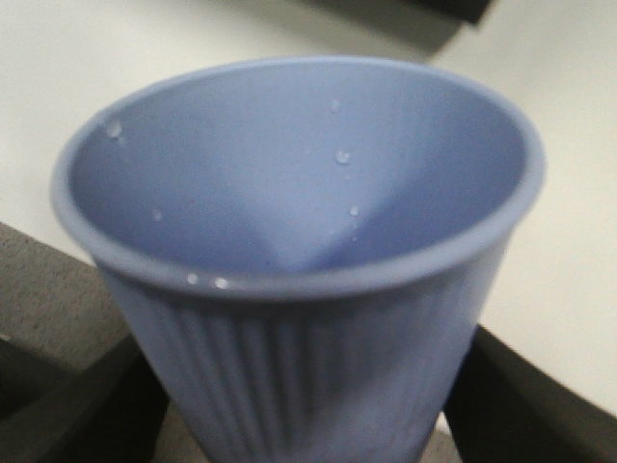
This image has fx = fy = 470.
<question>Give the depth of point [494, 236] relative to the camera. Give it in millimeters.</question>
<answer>Point [494, 236] sits about 69 mm away.</answer>
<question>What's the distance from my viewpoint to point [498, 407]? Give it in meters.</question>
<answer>Maybe 0.086 m.</answer>
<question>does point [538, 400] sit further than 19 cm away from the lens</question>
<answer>Nope</answer>
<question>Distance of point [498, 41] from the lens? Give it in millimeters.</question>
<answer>Its depth is about 281 mm.</answer>
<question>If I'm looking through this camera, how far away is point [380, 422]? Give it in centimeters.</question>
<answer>It's roughly 8.4 cm from the lens.</answer>
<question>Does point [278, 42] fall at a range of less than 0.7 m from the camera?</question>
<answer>Yep</answer>
